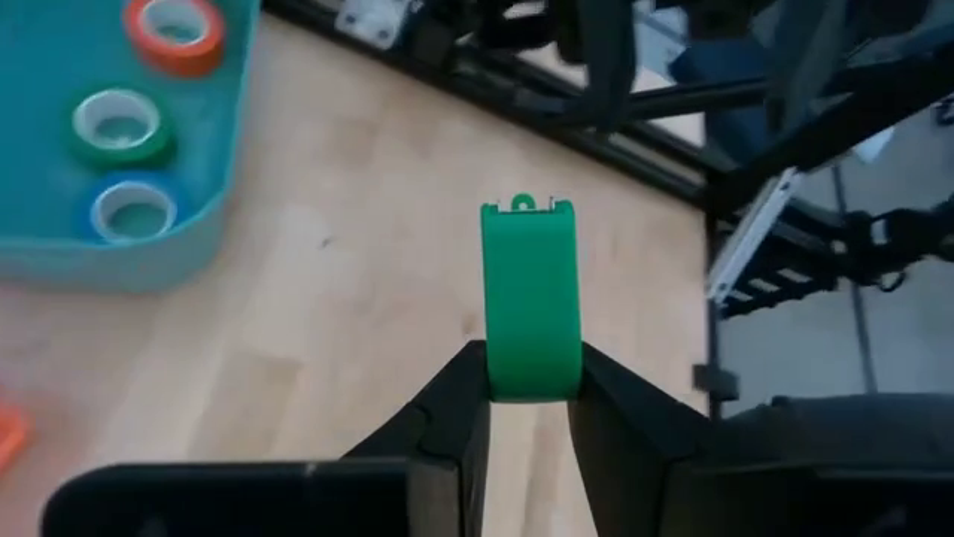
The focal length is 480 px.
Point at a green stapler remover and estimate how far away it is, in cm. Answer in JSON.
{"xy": [531, 305], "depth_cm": 8.9}
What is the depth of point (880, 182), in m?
2.29
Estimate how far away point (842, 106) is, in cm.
42.1
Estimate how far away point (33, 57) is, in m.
0.34
